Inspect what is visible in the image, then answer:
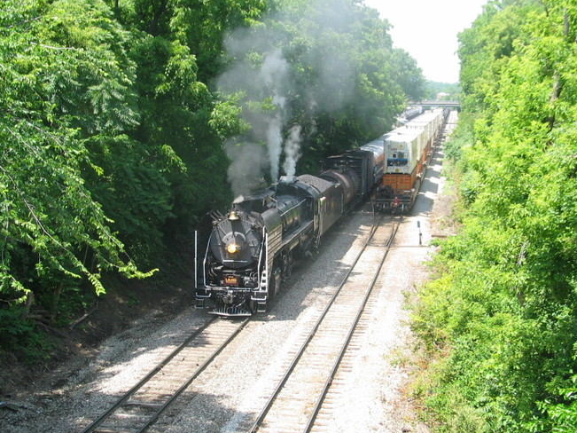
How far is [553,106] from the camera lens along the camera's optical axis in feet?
38.3

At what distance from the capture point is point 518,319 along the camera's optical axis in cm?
1038

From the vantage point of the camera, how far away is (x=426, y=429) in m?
11.6

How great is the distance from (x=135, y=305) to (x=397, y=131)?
82.6 ft

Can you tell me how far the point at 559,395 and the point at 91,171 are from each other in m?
11.6

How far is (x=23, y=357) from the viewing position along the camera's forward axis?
45.6 feet

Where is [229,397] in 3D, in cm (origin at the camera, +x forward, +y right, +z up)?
(1270, -121, -371)

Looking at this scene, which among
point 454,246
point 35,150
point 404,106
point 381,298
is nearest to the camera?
point 35,150

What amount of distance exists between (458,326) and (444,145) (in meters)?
47.7

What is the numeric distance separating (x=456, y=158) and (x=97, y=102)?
34.8m

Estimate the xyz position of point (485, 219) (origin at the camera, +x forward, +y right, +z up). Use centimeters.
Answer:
(1313, 412, -7)

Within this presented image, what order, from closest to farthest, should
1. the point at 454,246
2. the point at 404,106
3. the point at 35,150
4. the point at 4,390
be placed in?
1. the point at 35,150
2. the point at 4,390
3. the point at 454,246
4. the point at 404,106

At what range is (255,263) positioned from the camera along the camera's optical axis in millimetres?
17838

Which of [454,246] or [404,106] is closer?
[454,246]

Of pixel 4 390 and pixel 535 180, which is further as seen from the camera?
pixel 4 390

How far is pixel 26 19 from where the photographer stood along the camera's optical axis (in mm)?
10147

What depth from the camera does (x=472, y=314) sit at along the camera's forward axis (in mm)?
12728

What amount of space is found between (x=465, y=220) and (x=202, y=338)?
23.8ft

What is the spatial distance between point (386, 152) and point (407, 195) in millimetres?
2564

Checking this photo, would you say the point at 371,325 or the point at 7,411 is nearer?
the point at 7,411

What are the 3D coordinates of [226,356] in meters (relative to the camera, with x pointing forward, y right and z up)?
(14.95, -1.49, -3.36)

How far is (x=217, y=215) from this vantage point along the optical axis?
18.5 meters

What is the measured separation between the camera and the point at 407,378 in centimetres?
1382
